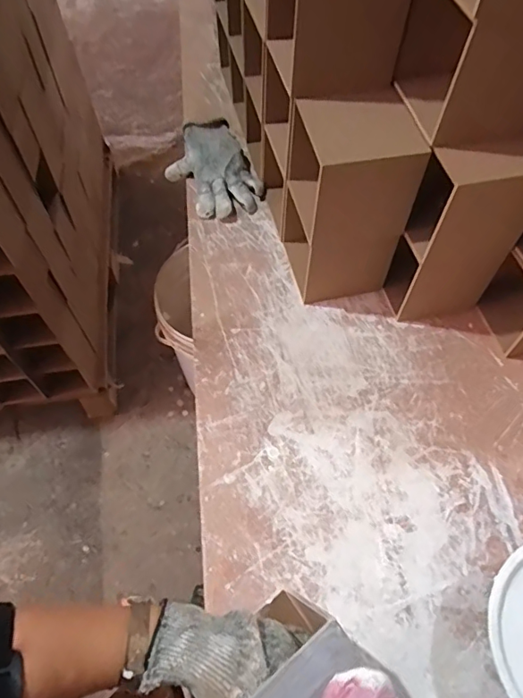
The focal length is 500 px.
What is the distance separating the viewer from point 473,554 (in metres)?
0.493

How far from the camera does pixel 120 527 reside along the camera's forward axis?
1188mm

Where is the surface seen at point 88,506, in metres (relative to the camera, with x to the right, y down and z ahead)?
(-0.420, 0.383, 1.221)

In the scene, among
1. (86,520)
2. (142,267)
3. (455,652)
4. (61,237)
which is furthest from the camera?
(142,267)

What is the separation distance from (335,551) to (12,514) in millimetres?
1021

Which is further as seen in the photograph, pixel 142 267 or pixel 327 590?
pixel 142 267

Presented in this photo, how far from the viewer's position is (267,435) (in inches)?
21.87

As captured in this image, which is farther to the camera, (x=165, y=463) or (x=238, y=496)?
(x=165, y=463)

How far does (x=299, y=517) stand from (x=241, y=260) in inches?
13.75

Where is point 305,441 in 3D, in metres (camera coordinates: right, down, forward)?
(0.048, 0.102, 0.552)

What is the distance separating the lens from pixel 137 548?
3.812ft

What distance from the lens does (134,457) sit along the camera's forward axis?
1275 mm

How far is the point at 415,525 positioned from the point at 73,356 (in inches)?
32.74

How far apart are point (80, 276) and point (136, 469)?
49.3cm

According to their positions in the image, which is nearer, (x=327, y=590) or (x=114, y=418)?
(x=327, y=590)

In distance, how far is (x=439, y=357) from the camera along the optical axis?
0.607m

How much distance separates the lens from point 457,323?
0.637 metres

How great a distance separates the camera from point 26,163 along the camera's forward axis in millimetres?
925

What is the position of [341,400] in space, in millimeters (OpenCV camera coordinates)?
(92, 60, 577)

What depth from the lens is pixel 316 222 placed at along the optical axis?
0.526m

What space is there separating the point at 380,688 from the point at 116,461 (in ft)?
3.514

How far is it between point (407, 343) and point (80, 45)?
252.9cm

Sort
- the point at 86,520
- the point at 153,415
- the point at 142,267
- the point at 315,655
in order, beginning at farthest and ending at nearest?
the point at 142,267
the point at 153,415
the point at 86,520
the point at 315,655
